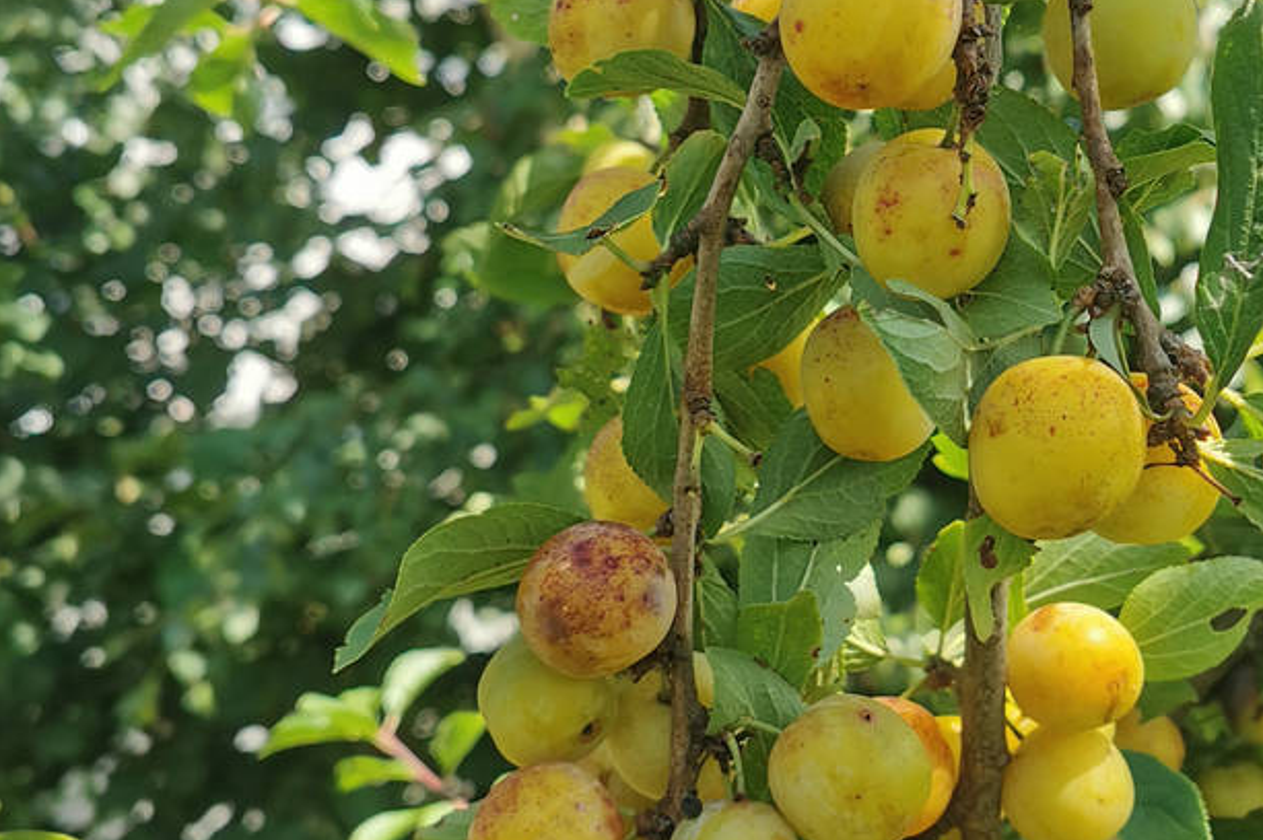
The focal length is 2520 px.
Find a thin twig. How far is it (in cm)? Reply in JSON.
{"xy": [703, 398], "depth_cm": 39.0}
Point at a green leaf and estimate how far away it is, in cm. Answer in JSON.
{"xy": [1243, 192], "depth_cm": 39.5}
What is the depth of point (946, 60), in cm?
37.8
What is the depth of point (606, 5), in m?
0.436
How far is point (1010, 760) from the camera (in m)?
0.443
